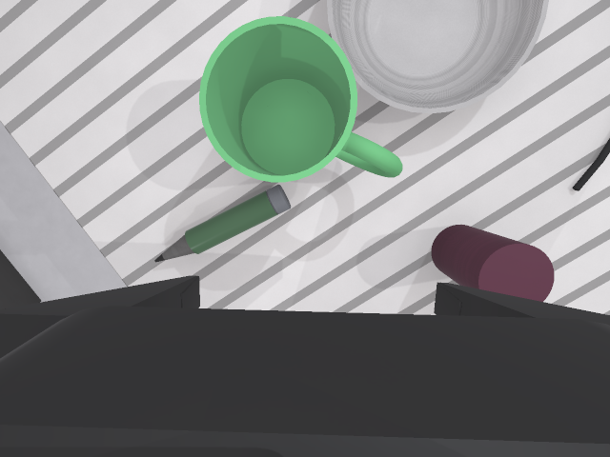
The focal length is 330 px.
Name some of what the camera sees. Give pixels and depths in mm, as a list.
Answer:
- mug [285,103]: 226 mm
- bowl [435,48]: 220 mm
- cylinder [493,263]: 177 mm
- marker [230,224]: 224 mm

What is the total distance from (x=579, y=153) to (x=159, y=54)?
29.4cm

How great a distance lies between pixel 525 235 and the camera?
243 mm

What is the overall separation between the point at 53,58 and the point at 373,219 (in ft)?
0.818

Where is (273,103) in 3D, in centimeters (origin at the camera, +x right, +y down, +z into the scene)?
(-2.2, -8.5, 22.6)

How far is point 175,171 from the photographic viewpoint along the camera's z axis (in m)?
0.237

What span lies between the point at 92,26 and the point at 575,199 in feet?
1.156

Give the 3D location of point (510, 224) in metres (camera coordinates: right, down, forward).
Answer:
(0.146, -0.003, 0.242)

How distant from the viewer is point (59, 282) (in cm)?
118.1

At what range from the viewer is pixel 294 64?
192 mm

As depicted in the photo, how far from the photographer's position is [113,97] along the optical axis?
22.9cm

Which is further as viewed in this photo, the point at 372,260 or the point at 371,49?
the point at 372,260

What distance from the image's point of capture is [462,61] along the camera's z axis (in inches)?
8.64

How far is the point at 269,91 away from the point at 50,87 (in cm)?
15.5

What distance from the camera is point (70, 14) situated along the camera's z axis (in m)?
0.221

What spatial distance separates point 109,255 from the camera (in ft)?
0.811
